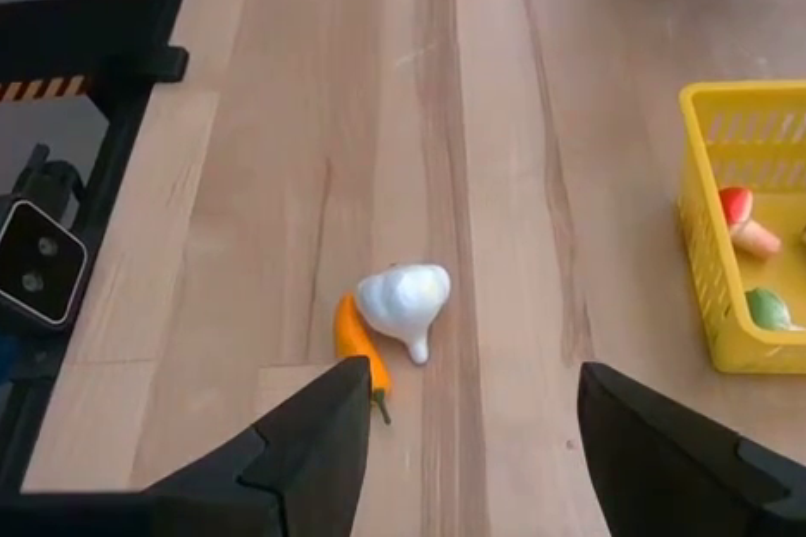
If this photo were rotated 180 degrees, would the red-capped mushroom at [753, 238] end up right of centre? No.
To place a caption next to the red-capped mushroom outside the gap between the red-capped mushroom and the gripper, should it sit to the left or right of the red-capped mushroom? Right.
